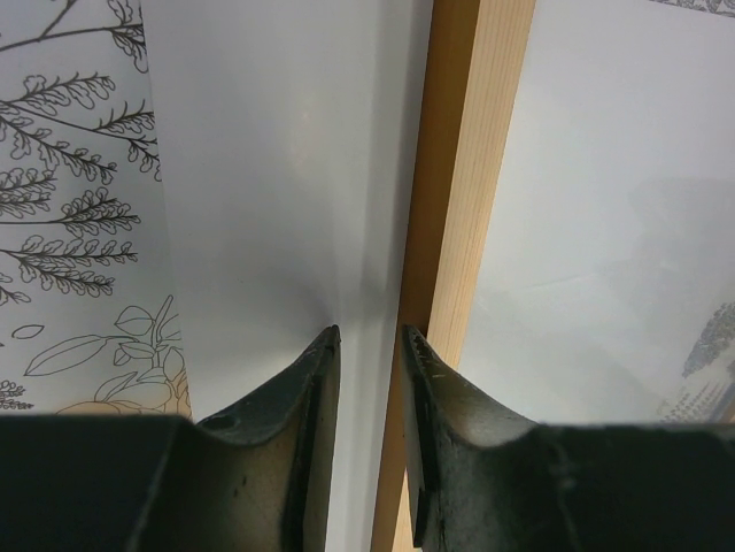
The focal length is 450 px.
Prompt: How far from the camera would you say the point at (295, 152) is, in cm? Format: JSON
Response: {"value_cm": 11.6}

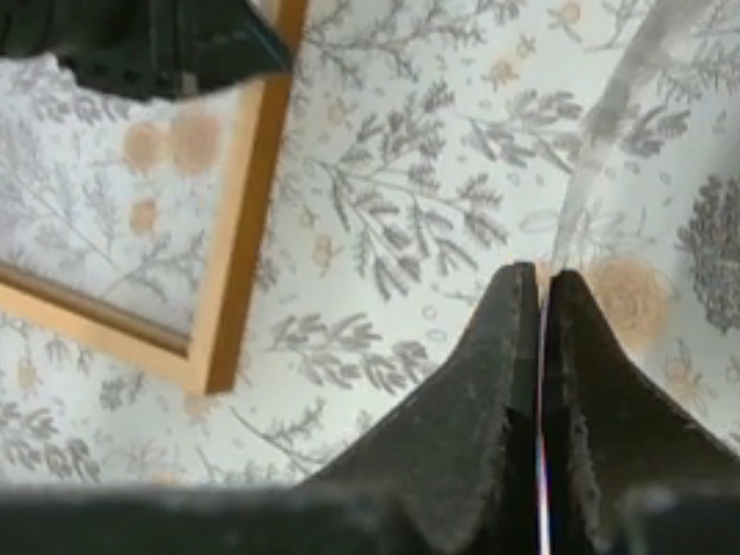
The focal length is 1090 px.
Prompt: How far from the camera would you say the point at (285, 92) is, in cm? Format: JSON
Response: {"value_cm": 55.7}

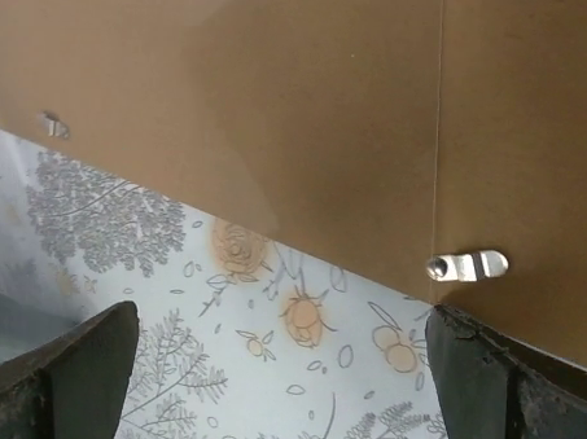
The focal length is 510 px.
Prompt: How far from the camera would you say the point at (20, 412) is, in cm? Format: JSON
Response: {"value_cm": 8.2}

